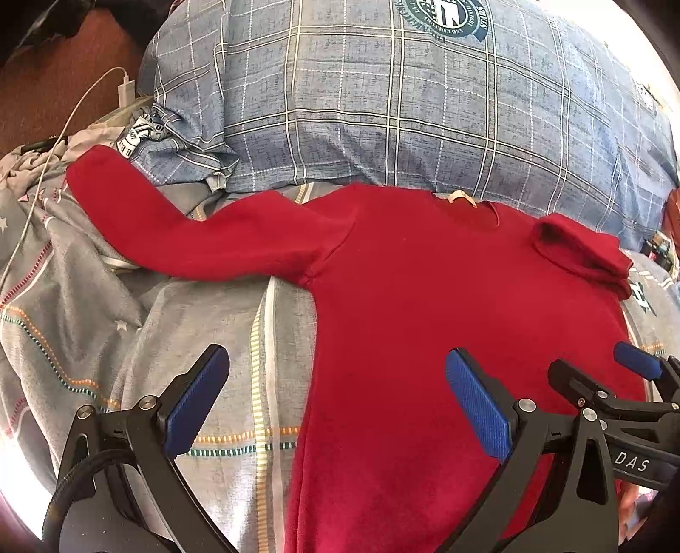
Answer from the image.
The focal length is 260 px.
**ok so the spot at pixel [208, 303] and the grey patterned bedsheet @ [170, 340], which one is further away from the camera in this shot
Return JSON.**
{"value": "spot at pixel [208, 303]"}

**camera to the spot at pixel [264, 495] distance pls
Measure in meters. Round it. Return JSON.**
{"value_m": 0.11}

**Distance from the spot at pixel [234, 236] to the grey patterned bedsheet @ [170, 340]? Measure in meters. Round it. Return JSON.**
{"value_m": 0.12}

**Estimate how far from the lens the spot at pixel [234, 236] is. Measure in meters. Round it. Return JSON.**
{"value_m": 0.24}

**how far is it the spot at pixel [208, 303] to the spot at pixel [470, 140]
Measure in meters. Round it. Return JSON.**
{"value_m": 0.39}

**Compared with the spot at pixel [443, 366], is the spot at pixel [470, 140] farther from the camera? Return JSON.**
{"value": true}

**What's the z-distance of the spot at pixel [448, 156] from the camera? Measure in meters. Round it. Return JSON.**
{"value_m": 0.33}

